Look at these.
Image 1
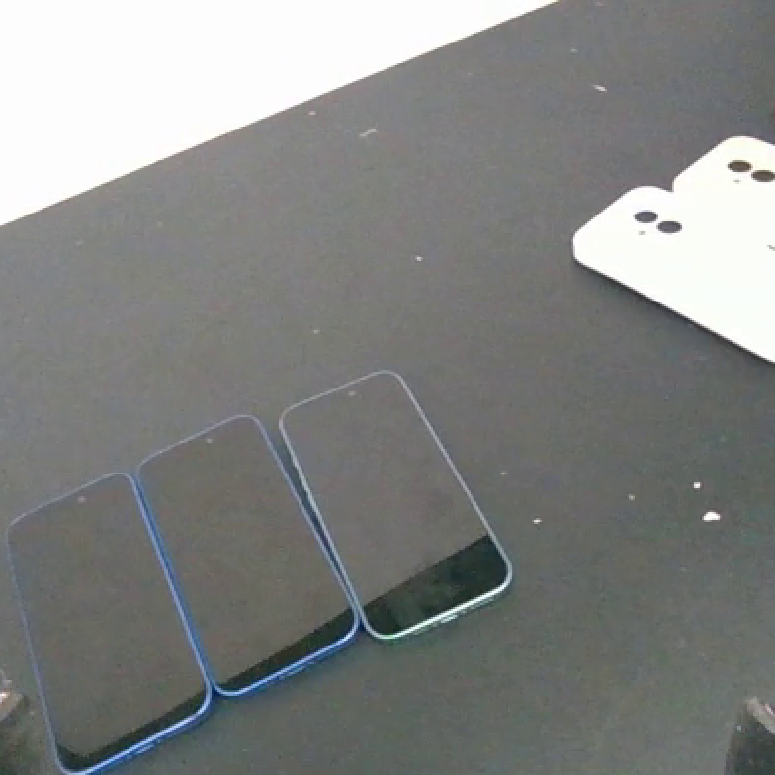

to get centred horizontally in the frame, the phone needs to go right.
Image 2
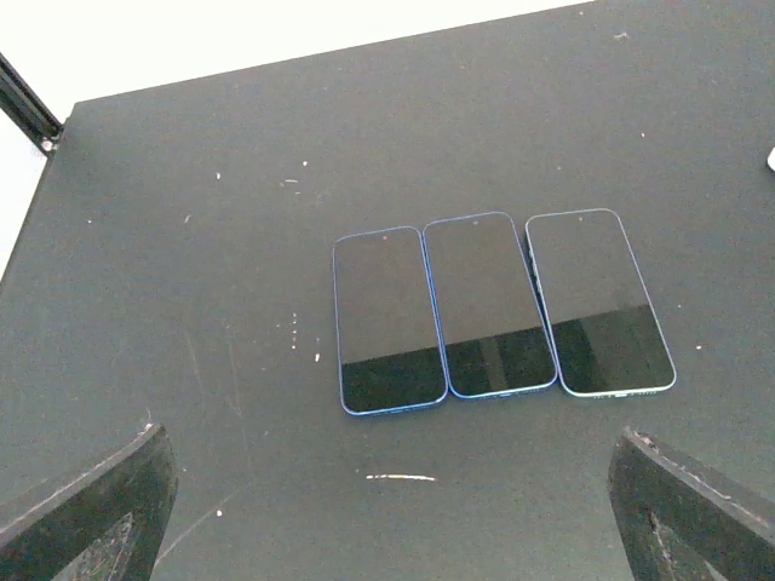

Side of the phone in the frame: right.
